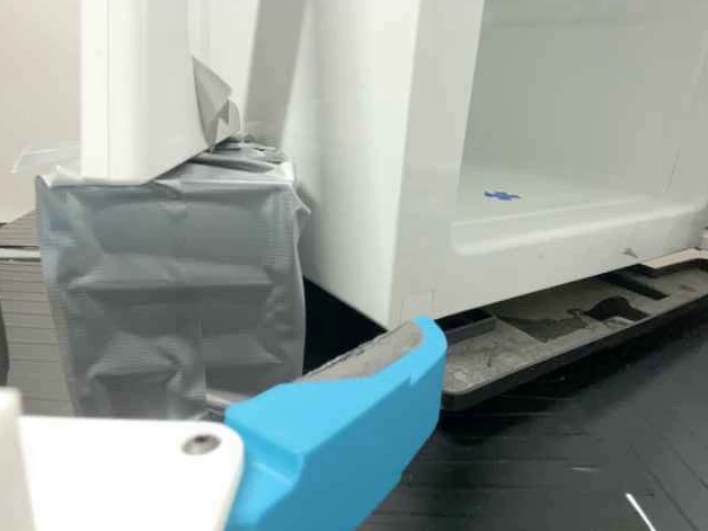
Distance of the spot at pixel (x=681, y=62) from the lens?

Roughly 37.4 centimeters from the viewpoint.

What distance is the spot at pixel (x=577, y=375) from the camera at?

Roughly 28.2 centimeters from the viewpoint.

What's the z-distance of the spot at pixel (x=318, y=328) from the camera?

Estimated at 28.9 centimeters.

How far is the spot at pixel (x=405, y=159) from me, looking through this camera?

19.7 centimeters from the camera.

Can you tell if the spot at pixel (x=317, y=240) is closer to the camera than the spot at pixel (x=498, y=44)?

yes

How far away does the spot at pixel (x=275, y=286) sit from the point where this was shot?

Depth: 19.8 centimeters.

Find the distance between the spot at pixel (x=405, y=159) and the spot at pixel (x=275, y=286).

Around 7.3 centimeters.

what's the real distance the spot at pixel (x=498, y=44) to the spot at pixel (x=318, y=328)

Best guess: 38.7 centimeters.

